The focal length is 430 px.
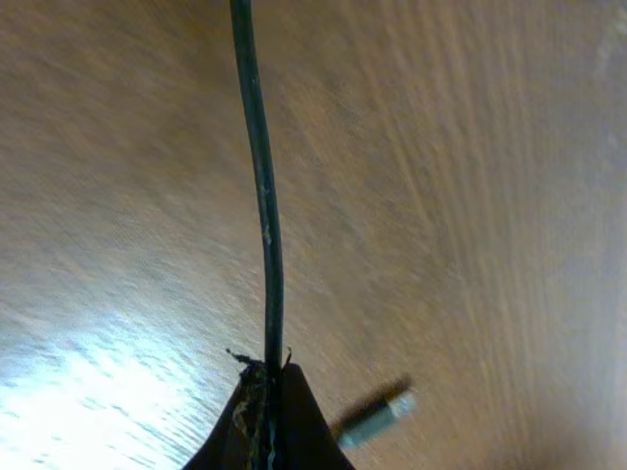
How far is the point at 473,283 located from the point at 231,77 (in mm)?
143

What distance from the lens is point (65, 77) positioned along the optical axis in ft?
0.292

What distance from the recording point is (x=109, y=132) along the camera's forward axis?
9.8cm

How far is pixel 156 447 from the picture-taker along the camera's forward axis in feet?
0.516

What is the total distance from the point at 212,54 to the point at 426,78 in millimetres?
66

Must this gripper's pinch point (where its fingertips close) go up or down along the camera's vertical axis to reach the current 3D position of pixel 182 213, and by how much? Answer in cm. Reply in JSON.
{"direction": "up", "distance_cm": 4.0}

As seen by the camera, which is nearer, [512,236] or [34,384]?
[34,384]

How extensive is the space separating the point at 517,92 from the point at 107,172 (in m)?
0.135

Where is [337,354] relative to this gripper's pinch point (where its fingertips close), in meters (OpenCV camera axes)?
(0.018, 0.016, 0.083)

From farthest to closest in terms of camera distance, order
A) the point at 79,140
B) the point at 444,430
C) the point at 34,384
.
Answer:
the point at 444,430, the point at 34,384, the point at 79,140

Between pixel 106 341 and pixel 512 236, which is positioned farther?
pixel 512 236

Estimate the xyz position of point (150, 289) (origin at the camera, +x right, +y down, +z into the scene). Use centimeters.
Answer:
(-4.9, 1.6, 12.4)

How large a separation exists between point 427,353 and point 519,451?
0.192 m

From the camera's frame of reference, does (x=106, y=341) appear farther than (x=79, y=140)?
Yes

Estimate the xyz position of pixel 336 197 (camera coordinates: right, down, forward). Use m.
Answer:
(0.007, -0.012, 0.138)

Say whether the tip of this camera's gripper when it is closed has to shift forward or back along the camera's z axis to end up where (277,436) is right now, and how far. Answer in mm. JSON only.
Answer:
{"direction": "back", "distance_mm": 31}

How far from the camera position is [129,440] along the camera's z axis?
150mm

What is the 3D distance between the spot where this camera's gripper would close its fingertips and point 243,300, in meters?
0.051

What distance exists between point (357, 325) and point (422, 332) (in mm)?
39

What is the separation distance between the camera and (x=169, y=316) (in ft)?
0.430

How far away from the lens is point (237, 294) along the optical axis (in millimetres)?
139

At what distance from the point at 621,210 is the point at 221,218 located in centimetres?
20.4

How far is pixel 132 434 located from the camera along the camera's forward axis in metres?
0.149

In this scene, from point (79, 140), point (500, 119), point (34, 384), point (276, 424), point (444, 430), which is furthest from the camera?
point (444, 430)

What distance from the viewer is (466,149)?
15.3 centimetres

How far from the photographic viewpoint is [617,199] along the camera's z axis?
0.700 ft

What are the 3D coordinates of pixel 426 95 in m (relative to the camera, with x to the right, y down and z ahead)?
(0.035, -0.043, 0.134)
